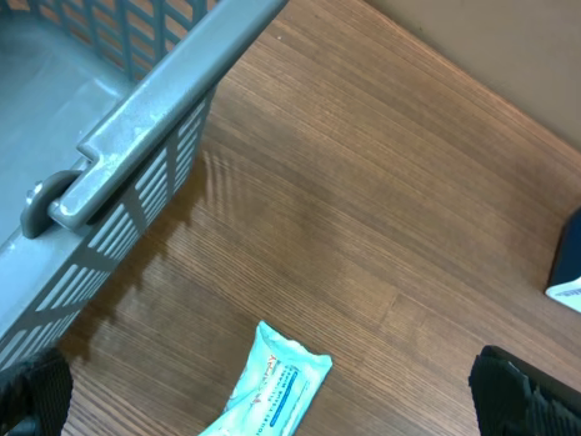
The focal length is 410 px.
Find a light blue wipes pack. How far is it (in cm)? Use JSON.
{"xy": [285, 372], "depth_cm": 36.0}
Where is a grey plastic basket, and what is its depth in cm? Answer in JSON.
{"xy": [15, 104], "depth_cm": 35.8}
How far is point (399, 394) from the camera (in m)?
0.398
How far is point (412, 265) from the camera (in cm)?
42.8
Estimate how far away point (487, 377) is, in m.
0.088
